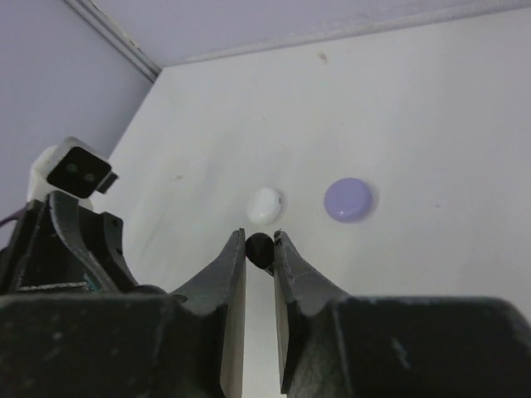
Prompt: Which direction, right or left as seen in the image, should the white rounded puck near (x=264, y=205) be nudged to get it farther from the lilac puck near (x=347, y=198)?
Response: left

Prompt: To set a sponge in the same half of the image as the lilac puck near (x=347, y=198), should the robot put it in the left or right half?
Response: right

